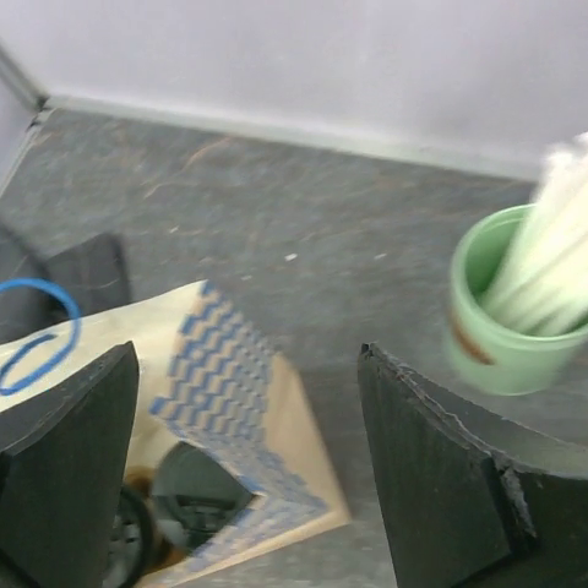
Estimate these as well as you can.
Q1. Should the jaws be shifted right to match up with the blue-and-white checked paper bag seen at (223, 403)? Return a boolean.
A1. false

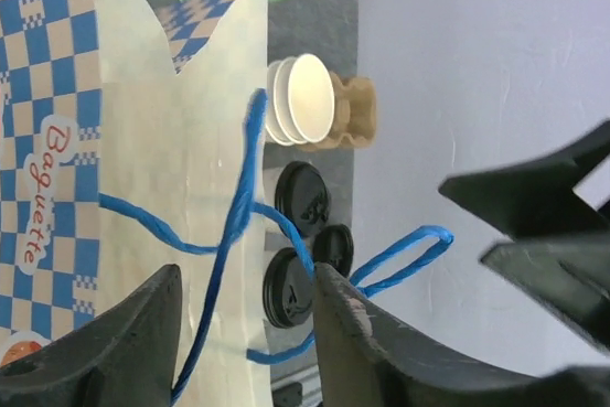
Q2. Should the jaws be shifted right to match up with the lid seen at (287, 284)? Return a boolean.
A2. true

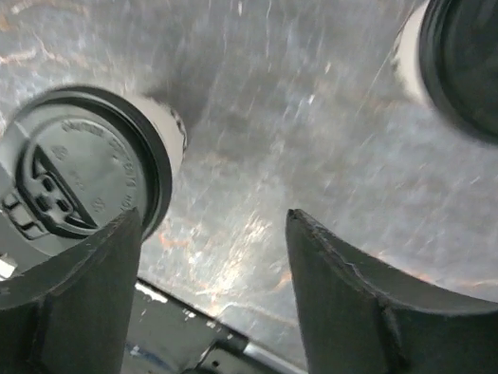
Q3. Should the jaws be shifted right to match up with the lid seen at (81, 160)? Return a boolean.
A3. false

